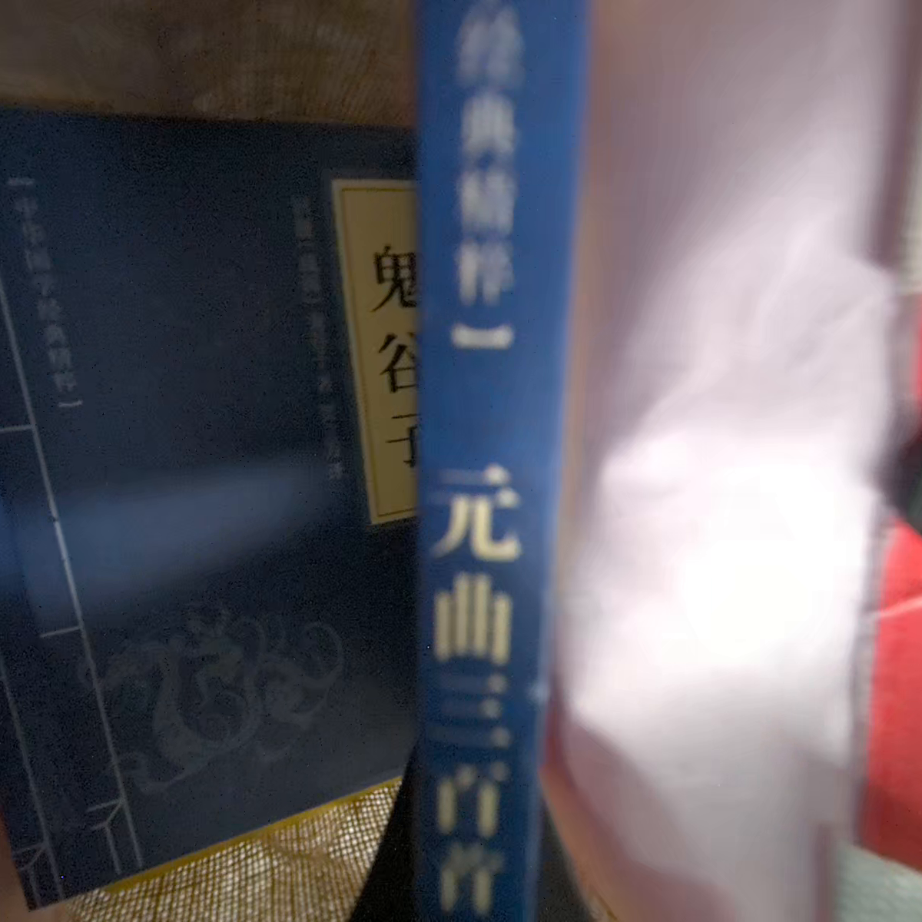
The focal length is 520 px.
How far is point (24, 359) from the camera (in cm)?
11.2
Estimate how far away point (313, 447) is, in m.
0.135
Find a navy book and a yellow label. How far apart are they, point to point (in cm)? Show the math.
Navy book: at (139, 293), depth ~ 11.7 cm
Yellow label: at (375, 206), depth ~ 13.2 cm
Gap in the image plane ~ 5.7 cm
Depth gap = 13.2 - 11.7 = 1.5 cm
Total distance = sqrt(gap in the image plane**2 + depth gap**2) = sqrt(5.7**2 + 1.5**2) = 5.9 cm
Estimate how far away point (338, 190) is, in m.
0.128
